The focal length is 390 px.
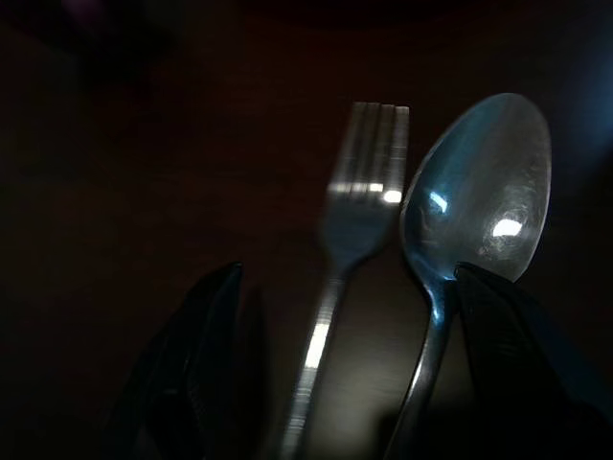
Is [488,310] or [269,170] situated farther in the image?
[269,170]

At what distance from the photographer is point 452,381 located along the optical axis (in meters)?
0.100

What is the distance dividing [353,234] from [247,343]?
45mm

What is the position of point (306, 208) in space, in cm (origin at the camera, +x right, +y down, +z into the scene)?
(0.0, -0.5, 12.9)

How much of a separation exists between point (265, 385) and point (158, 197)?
0.078m

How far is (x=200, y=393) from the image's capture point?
68 mm

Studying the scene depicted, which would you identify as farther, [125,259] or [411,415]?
[125,259]

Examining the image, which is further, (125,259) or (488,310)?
(125,259)

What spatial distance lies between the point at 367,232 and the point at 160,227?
2.84 inches

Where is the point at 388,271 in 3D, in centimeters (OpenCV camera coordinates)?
(2.4, 1.5, 11.5)

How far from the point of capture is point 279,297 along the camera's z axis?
0.383ft

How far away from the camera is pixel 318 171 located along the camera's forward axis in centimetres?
13.4

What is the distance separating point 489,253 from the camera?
0.356 ft

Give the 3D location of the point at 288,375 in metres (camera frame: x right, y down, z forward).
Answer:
(-0.005, 0.042, 0.107)

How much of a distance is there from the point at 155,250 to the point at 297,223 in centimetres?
5.0

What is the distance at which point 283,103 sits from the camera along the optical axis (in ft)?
0.501

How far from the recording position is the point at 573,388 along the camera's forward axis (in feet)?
0.205

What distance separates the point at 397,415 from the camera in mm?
99

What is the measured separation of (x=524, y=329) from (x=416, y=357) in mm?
37

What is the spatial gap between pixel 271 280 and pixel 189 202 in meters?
0.045

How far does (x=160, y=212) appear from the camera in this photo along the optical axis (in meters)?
0.139
